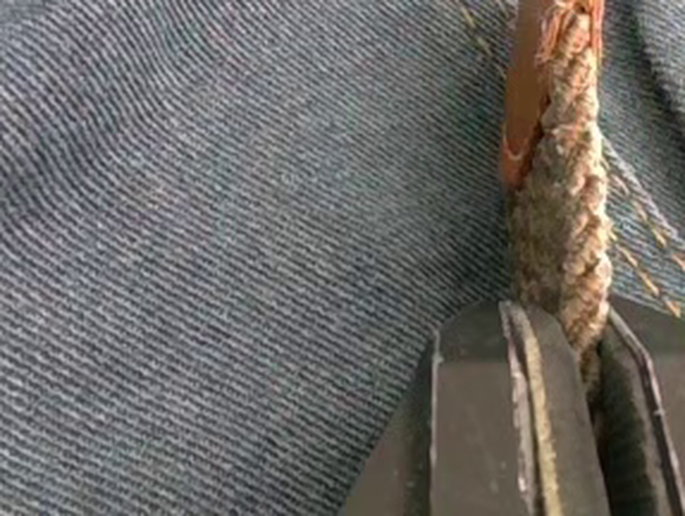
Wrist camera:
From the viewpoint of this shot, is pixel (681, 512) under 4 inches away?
yes
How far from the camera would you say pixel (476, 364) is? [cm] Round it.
roughly 7 centimeters
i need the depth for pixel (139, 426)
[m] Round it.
roughly 0.09 meters
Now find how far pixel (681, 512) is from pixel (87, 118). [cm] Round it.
roughly 7 centimeters
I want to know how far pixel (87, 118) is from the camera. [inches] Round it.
roughly 4 inches
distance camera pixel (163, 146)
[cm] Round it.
roughly 11 centimeters
